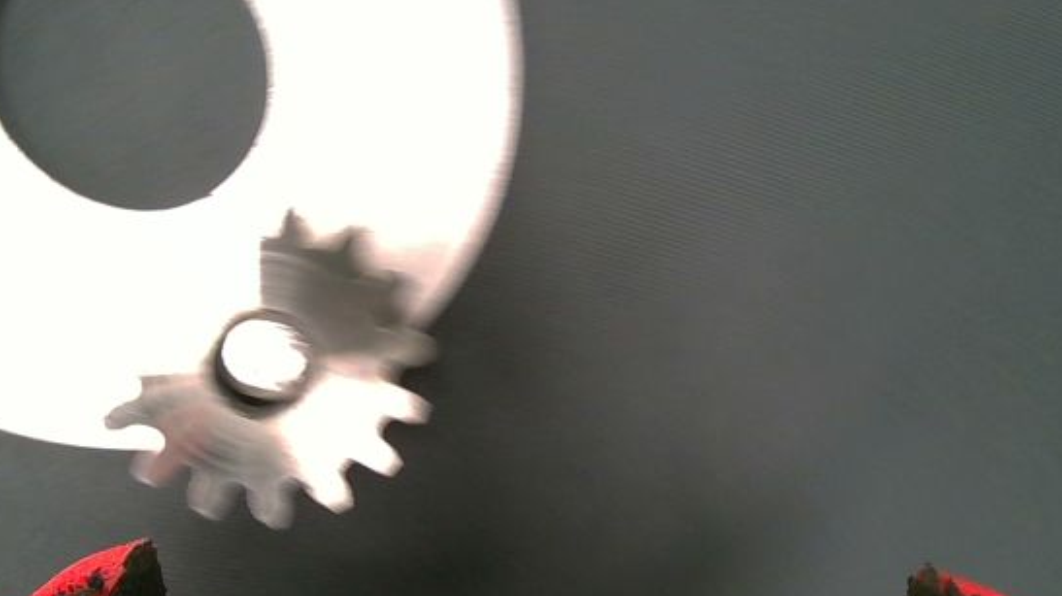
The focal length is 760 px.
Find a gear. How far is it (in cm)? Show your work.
Position in the image: (290, 400)
Endpoints: (194, 509), (396, 281)
Apparent span = √((396 - 194)² + (509 - 281)²) = 305 px
Real span ≈ 4.5 cm
Distance = focal length · real span / apparent span = 760 · 4.5 / 305 = 11.2 cm
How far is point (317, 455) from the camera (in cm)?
11.4
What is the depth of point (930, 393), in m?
0.189
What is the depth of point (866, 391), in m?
0.184
